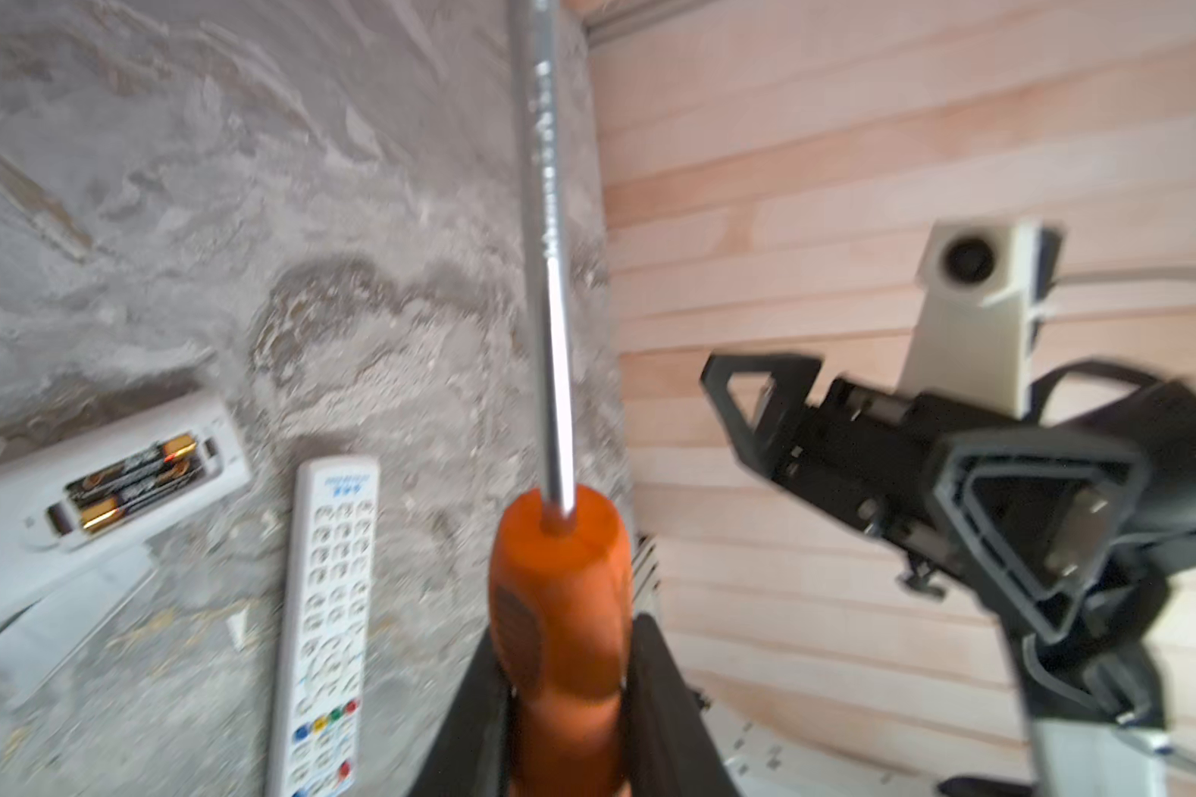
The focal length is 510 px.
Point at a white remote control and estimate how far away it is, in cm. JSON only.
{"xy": [333, 523], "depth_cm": 29.4}
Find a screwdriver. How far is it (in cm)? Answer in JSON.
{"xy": [560, 577], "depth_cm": 6.7}
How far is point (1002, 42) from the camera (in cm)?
55.5
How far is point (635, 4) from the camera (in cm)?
69.8
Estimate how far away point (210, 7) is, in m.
0.272
